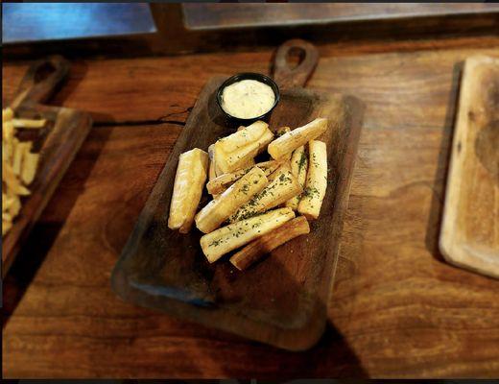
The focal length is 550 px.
**Question:** How far does the camera sit from the pile of yuca fries seen at <252, 189>?
**Answer:** Depth: 20.5 inches.

**Question:** What's the z-distance of the dipping sauce seen at <248, 99> from the camera?
**Answer:** Depth: 21.2 inches.

**Question:** For the dipping sauce seen at <248, 99>, is its width over 4.7 inches? (Y/N)
**Answer:** N

**Question:** The french fry seen at <242, 232>: how wide?
**Answer:** Maybe 0.9 inches.

**Question:** Determine whether the french fry seen at <242, 232> or the pile of yuca fries seen at <252, 189> is larger by longest dimension.
**Answer:** I think the pile of yuca fries.

